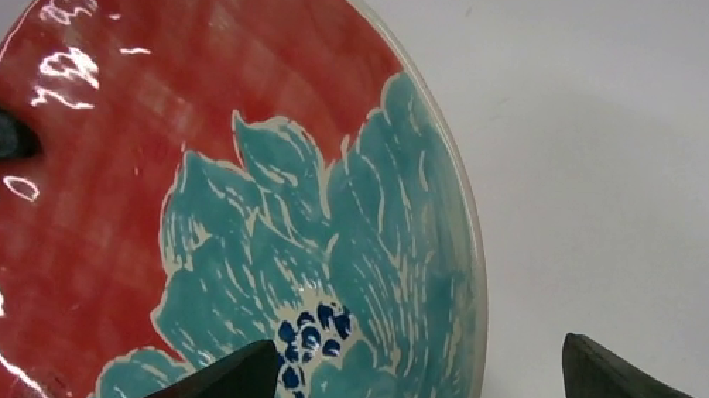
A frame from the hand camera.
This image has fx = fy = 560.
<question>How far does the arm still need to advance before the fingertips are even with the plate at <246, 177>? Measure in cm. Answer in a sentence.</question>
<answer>The axial distance from the jaws to the plate at <246, 177> is 6.2 centimeters.</answer>
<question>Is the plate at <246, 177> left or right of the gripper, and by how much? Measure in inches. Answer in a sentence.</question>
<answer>Seen from the wrist camera, the plate at <246, 177> is offset from the fingertips by 2.3 inches left.</answer>
